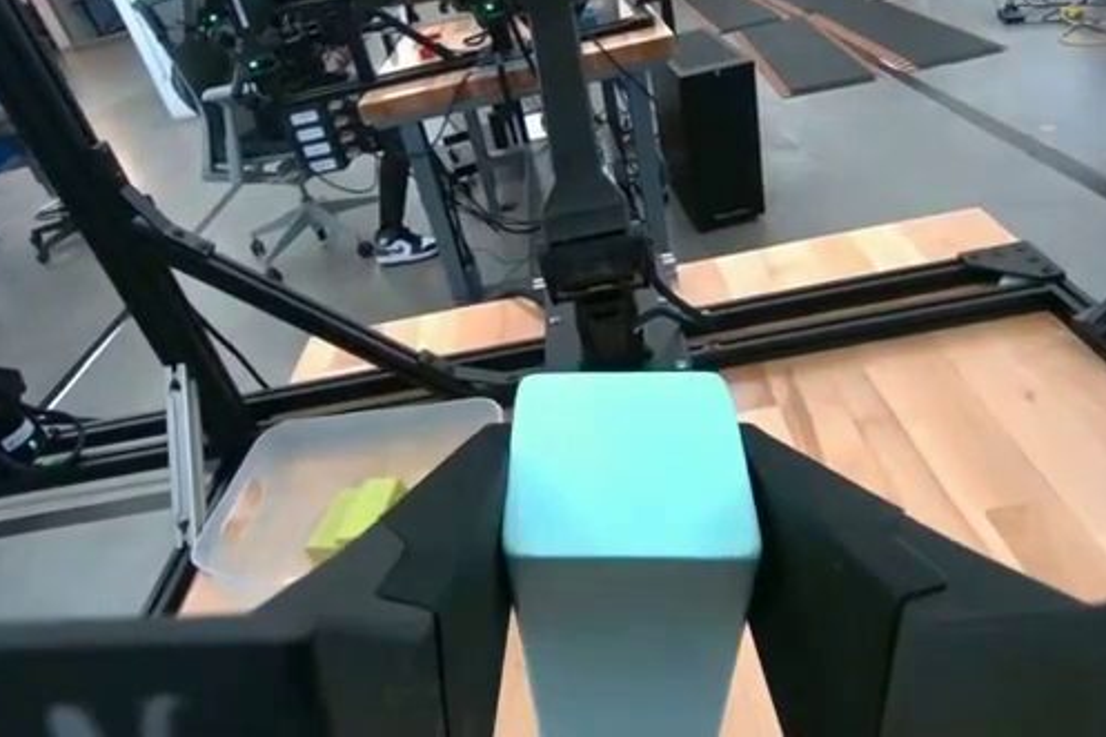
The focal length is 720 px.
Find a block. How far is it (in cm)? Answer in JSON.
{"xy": [630, 506], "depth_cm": 8.3}
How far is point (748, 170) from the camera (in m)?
2.427
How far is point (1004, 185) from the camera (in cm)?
241.6
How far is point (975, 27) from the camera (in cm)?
372.3
